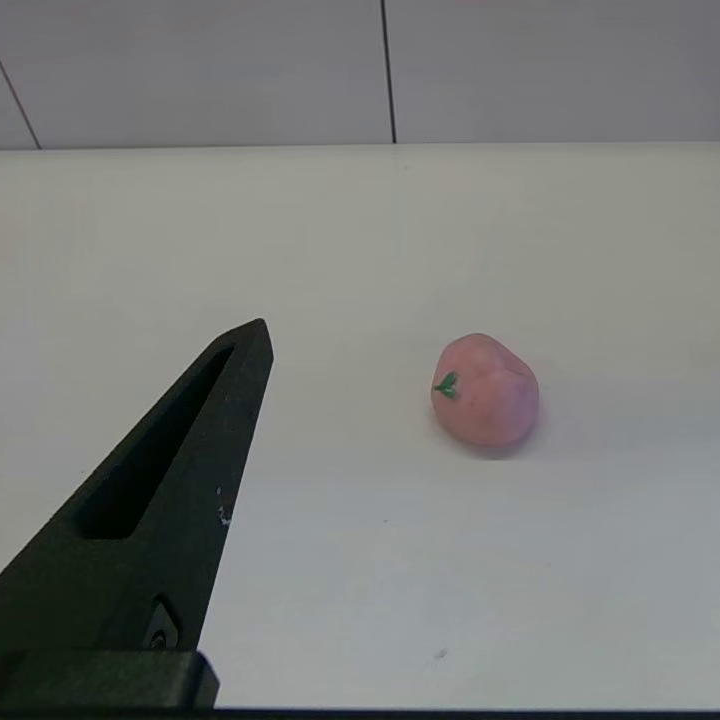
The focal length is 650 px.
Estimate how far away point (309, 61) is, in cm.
62.1
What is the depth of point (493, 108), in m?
0.64
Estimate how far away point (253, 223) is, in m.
0.55
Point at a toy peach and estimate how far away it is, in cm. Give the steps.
Location: (483, 393)
Endpoints: (435, 374), (537, 408)
Span in pixels = √((537 − 435)² + (408 − 374)²) = 108 px
Actual span ≈ 5.4 cm
Depth = focal length × actual span / span in pixels = 650 × 5.4 / 108 = 32.5 cm
